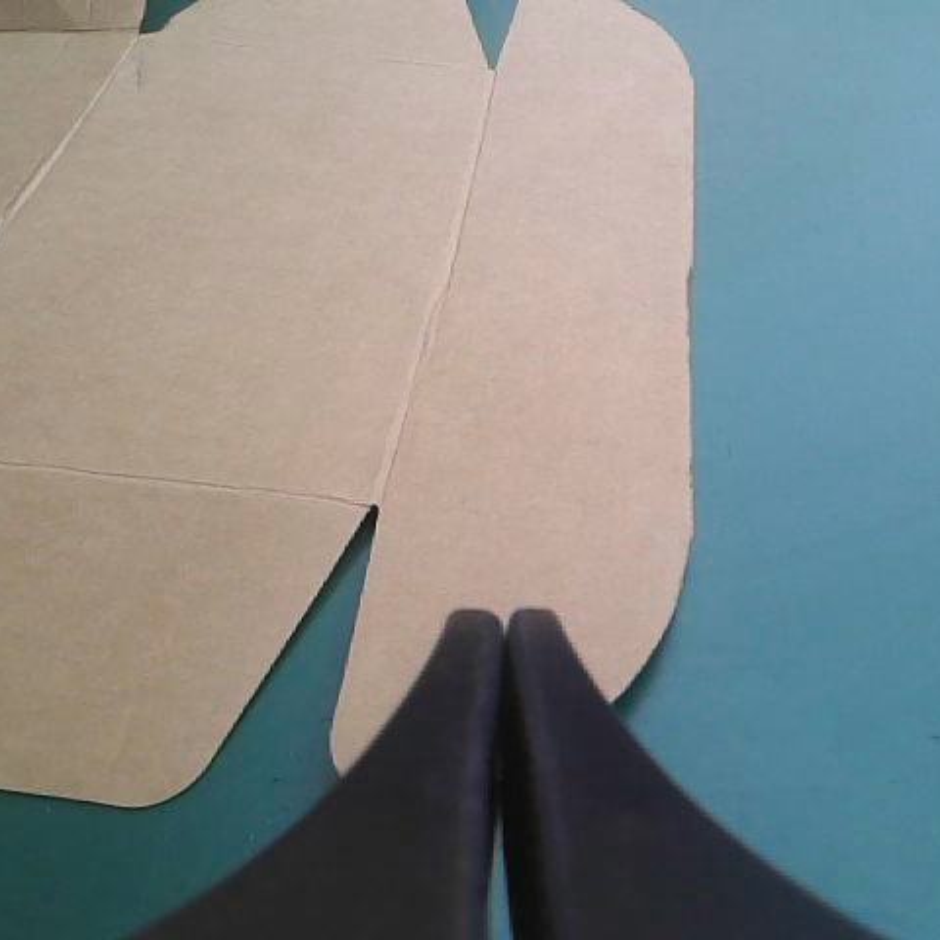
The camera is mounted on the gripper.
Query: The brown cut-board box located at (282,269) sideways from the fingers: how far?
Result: Left 0.083 m
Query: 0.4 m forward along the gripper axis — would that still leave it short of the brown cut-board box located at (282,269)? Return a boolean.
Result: False
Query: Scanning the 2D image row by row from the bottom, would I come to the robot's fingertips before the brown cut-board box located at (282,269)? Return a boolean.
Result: True
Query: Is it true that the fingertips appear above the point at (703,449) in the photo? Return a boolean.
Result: False
